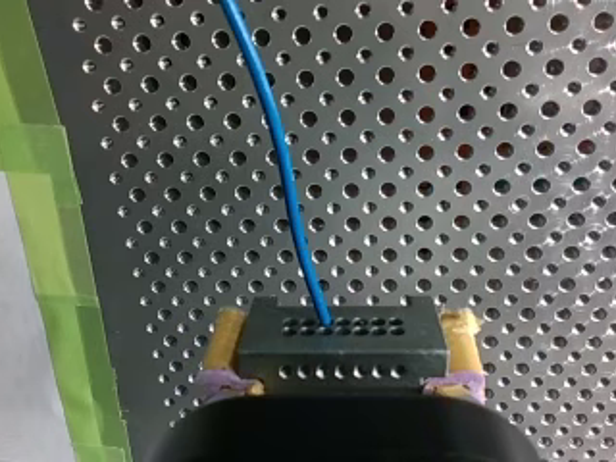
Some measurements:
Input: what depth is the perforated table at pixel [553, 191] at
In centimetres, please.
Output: The perforated table at pixel [553, 191] sits about 30.0 centimetres away.
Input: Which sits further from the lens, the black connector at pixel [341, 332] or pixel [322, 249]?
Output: Pixel [322, 249], by depth.
